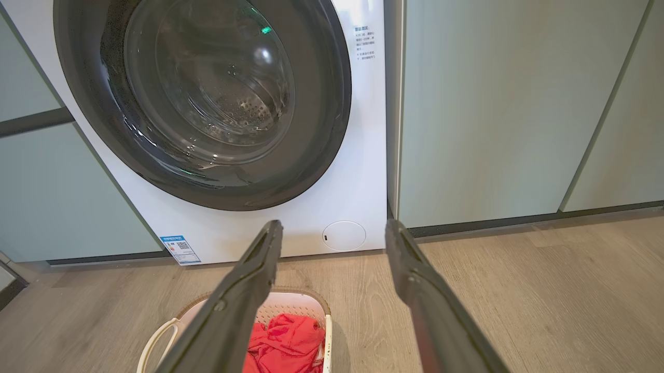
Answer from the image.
From this vantage point, how far off is the surface at [246, 205]? A rough figure will do. 56 centimeters
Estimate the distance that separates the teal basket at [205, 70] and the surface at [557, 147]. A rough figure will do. I can't spot any teal basket.
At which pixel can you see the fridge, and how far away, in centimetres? I don't see the fridge anywhere in the frame.
Give a pixel on the basket, and its distance along the optical axis in centimetres. [295, 302], 48 centimeters
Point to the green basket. This image doesn't seem to have a green basket in it.
